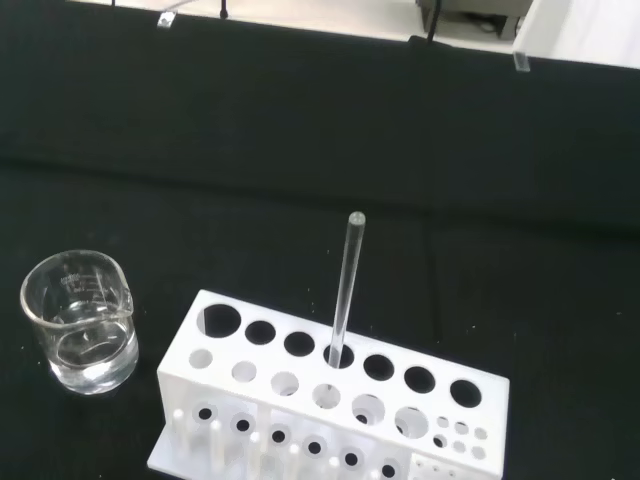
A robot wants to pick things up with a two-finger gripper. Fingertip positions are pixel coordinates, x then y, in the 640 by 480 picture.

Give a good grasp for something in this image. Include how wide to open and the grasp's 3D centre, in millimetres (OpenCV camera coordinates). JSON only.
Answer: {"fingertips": [[15, 333], [142, 291]], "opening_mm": 88, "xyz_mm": [-174, 51, 442]}

